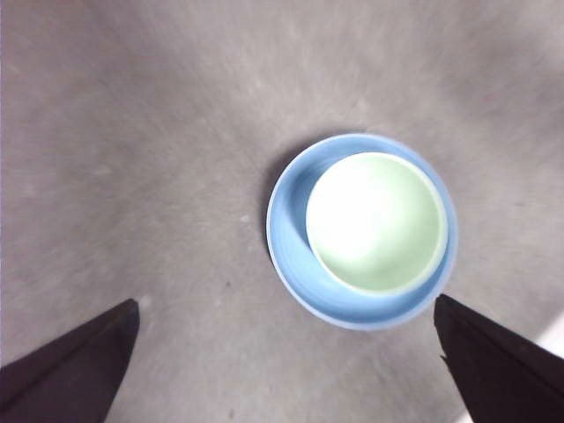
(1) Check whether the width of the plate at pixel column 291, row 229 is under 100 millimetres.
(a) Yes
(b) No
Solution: b
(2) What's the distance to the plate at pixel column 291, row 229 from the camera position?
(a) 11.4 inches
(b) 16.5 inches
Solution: b
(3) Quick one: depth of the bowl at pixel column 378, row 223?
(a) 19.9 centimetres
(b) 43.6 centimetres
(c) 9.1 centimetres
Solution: b
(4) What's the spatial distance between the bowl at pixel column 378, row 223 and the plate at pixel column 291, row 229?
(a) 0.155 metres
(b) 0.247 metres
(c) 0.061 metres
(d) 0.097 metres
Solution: d
